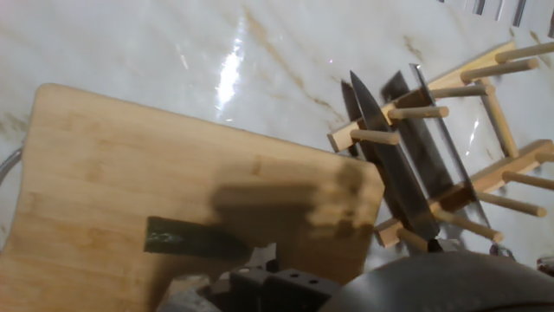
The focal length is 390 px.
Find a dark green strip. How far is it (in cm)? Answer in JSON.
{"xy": [195, 238], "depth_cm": 35.0}
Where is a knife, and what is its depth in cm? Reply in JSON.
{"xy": [390, 160], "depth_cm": 37.6}
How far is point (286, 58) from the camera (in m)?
0.390
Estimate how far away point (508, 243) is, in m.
0.440
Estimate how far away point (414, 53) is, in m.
0.409
